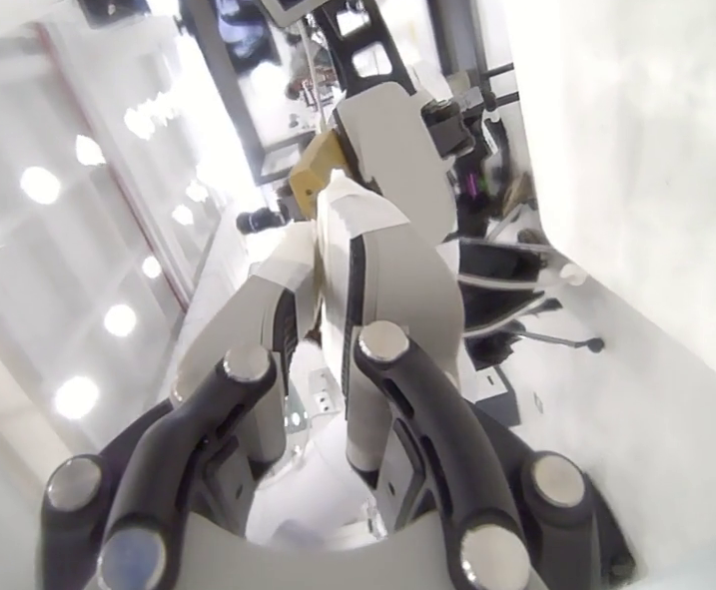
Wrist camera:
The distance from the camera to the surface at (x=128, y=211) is 5.119 meters.
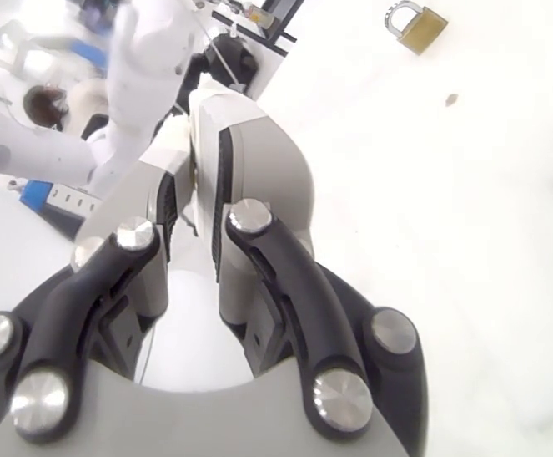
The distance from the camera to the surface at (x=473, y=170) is 0.358 meters.
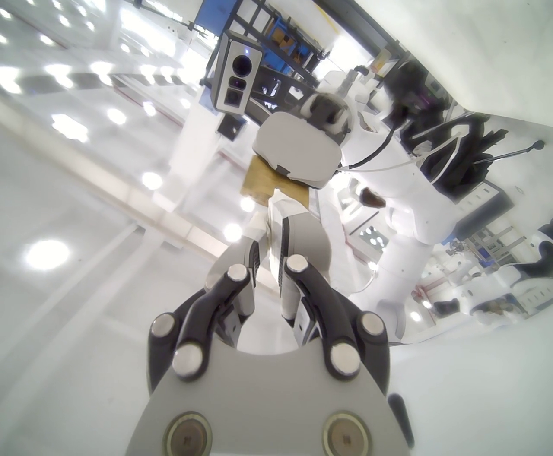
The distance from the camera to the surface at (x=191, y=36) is 3.716 meters.
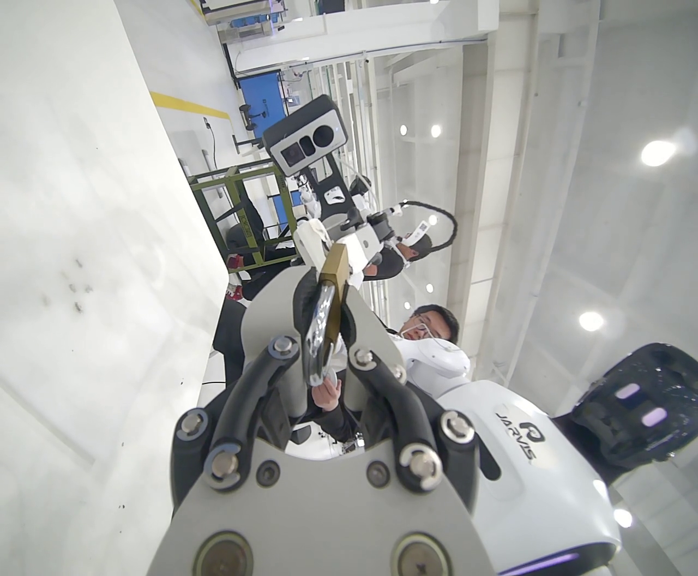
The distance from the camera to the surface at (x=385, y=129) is 5.229 meters.
